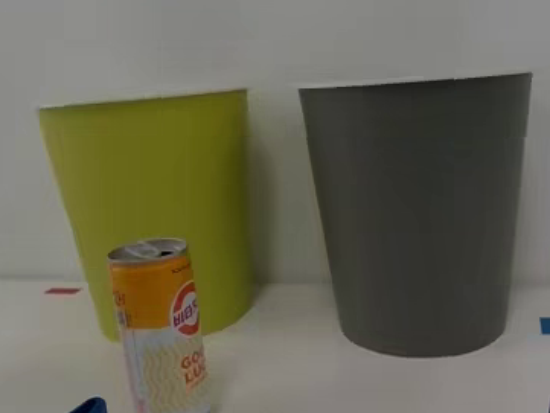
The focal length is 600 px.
I'd like to know the width of the gray bin seen at (419, 212).
16.4 cm
Based on this photo, what's the distance between the can seen at (156, 300) and the gray bin seen at (419, 212)?
20.6 cm
Which has the lower depth value, the can seen at (156, 300) or the gray bin seen at (419, 212)?
The can
